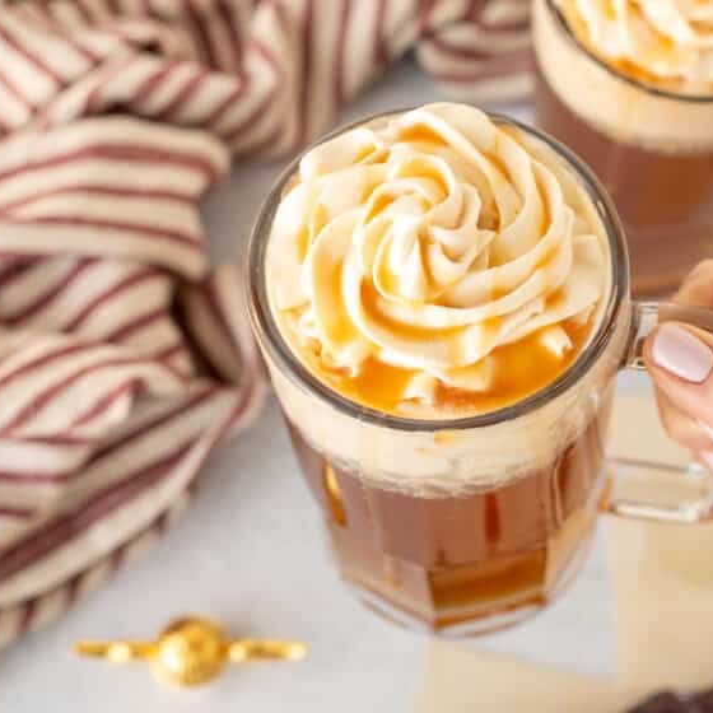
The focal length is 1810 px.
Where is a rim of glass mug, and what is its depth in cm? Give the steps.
Position in the image: (438, 424)
Opposite edges: (251, 310), (629, 287)
Size in pixels = √((629 - 251)² + (310 - 287)²) = 379 px
True size ≈ 8.2 cm
Depth = focal length × true size / size in pixels = 1810 × 8.2 / 379 = 39.2 cm
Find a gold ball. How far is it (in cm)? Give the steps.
Position in the image: (190, 652)
Opposite edges: (157, 674), (222, 632)
Size in pixels = √((222 - 157)² + (674 - 632)²) = 77 px
True size ≈ 2.1 cm
Depth = focal length × true size / size in pixels = 1810 × 2.1 / 77 = 49.4 cm
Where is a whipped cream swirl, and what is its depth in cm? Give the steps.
Position in the image: (436, 248)
Opposite edges: (268, 256), (606, 241)
Size in pixels = √((606 - 268)² + (256 - 241)²) = 338 px
True size ≈ 7.2 cm
Depth = focal length × true size / size in pixels = 1810 × 7.2 / 338 = 38.6 cm
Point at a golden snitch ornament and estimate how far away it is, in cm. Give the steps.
Position in the image: (194, 652)
Opposite edges: (77, 652), (306, 649)
Size in pixels = √((306 - 77)² + (652 - 649)²) = 229 px
True size ≈ 6.3 cm
Depth = focal length × true size / size in pixels = 1810 × 6.3 / 229 = 49.8 cm
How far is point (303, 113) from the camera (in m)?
0.580
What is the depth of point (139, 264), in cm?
52.6
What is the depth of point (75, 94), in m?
0.528
